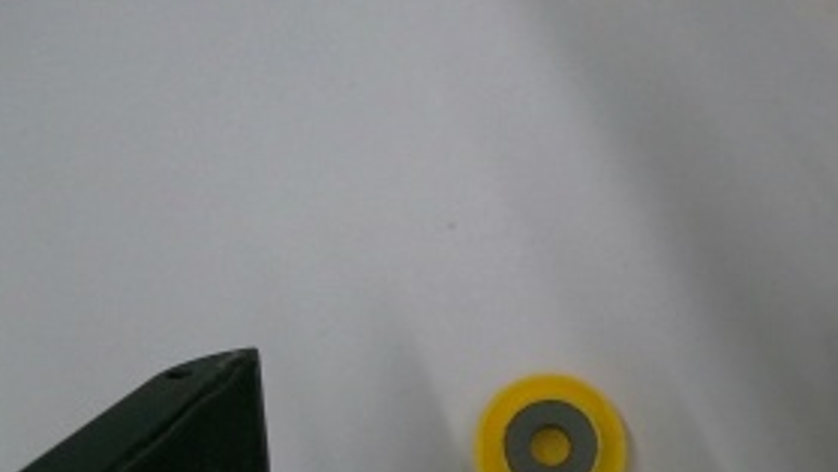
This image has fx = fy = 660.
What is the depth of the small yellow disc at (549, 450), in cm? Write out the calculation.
Actual size: about 2.9 cm
Opposite edges: (476, 450), (626, 450)
Size in pixels = 626 - 476 = 150 px
Depth = focal length * actual size / size in pixels = 660 * 2.9 / 150 = 12.8 cm
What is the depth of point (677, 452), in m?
0.132
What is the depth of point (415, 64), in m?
0.173
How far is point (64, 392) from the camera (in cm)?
13.8
